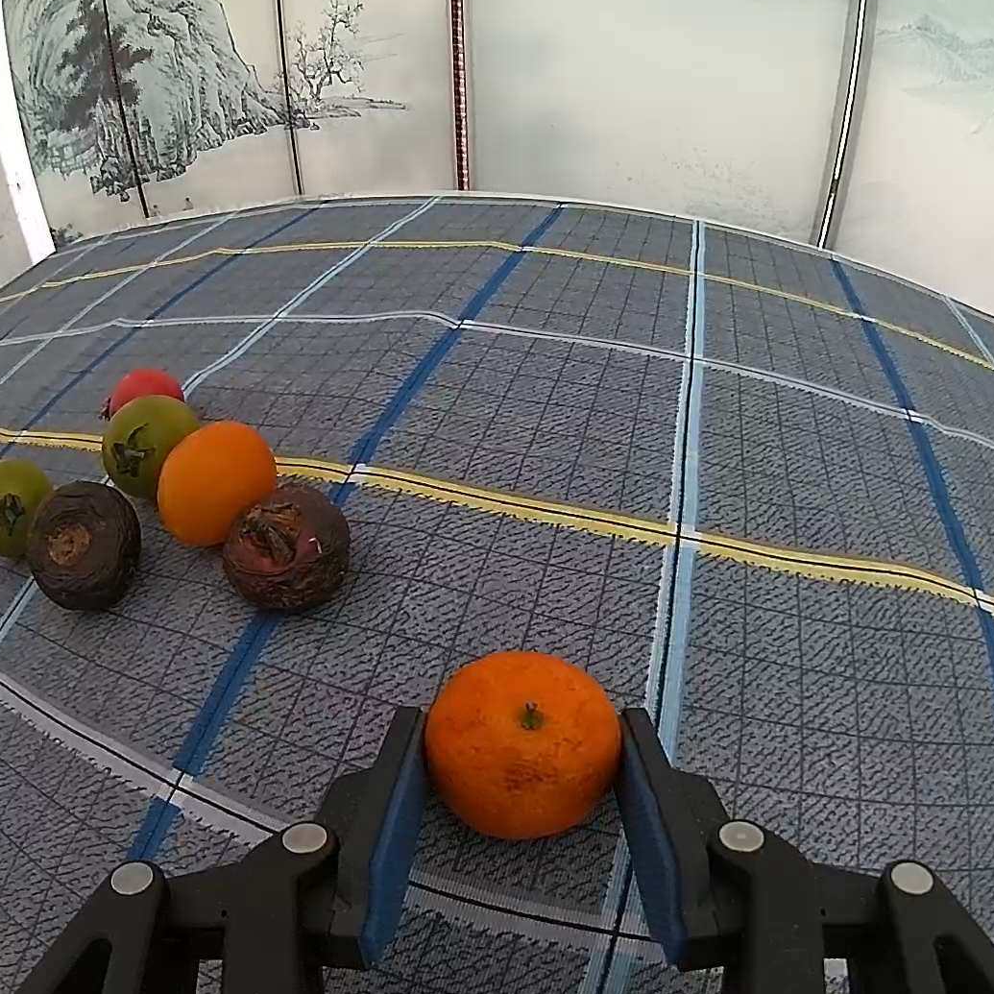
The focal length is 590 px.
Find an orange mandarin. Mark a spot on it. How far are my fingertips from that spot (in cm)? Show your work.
Where the fingertips would meet: pixel (521, 737), depth ≈ 12.9 cm
Orange mandarin: pixel (522, 740), depth ≈ 9.9 cm
Forward = object depth - fingertip depth = 9.9 - 12.9 = -3.0 cm
Right of the fingertips ≈ 0.0 cm
Down from the fingertips ≈ -0.8 cm
Total distance = √(forward² + right² + down²) = √((-3.0)² + 0.0² + (-0.8)²) = 3.1 cm
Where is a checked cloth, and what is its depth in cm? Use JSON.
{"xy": [811, 498], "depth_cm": 17.6}
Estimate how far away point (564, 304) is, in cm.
26.2
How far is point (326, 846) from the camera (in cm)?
7.3
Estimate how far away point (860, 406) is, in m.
0.214
